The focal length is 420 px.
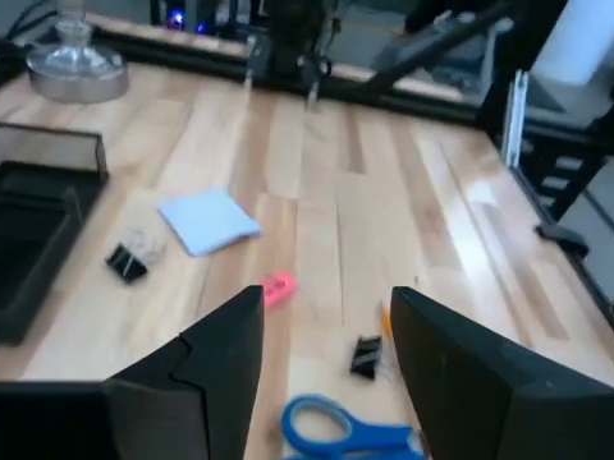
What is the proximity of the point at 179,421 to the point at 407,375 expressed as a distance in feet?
0.203

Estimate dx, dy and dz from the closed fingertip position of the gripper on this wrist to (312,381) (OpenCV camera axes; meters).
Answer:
(-0.002, 0.091, 0.193)

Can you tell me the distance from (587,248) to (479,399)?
0.541 metres

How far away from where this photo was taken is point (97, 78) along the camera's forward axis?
1.808 feet

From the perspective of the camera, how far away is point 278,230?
423mm

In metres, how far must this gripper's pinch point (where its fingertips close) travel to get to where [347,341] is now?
0.238

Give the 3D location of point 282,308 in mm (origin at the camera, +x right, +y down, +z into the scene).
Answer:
(-21, 66, 348)

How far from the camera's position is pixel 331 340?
334 millimetres

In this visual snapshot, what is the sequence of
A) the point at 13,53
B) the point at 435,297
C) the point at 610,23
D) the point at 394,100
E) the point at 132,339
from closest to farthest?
1. the point at 132,339
2. the point at 435,297
3. the point at 13,53
4. the point at 394,100
5. the point at 610,23

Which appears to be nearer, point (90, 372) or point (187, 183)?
point (90, 372)

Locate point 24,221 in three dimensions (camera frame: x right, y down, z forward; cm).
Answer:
(-23.0, -0.7, 32.8)

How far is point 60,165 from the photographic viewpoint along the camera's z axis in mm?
416

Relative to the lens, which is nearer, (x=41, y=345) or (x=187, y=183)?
(x=41, y=345)

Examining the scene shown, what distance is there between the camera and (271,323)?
33.4cm

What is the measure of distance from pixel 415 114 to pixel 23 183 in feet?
2.009

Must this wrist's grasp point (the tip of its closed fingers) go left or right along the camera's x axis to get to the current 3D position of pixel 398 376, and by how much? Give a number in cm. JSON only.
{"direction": "right", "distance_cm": 6.4}

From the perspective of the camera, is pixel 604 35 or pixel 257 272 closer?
pixel 257 272

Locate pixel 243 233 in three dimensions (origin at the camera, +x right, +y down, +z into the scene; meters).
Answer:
(-0.062, 0.003, 0.402)

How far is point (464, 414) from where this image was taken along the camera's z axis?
0.232 ft

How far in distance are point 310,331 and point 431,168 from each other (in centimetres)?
36.4

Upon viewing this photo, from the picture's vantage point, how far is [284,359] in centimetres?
31.1

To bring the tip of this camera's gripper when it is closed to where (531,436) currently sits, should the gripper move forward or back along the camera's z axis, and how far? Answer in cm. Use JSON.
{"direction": "back", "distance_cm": 5.5}

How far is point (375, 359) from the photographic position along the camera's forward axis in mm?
315

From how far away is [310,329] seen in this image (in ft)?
1.108

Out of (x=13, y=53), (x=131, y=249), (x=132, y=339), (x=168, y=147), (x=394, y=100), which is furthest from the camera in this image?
(x=394, y=100)

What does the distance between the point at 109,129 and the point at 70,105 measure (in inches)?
3.35

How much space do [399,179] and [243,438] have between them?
0.511 metres
